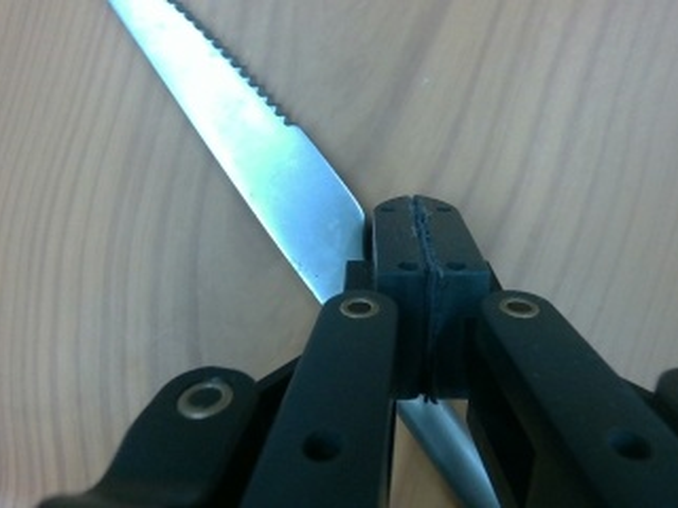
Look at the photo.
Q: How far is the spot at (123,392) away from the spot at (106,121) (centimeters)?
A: Estimated: 6.8 cm.
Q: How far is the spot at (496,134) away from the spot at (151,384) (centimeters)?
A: Estimated: 10.4 cm.
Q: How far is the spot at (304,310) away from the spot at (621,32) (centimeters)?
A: Estimated: 9.8 cm.
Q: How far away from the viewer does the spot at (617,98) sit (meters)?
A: The spot at (617,98) sits about 0.099 m away.
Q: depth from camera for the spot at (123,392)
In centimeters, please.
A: The spot at (123,392) sits about 12.1 cm away.
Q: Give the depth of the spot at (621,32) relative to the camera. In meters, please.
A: 0.098 m or so.
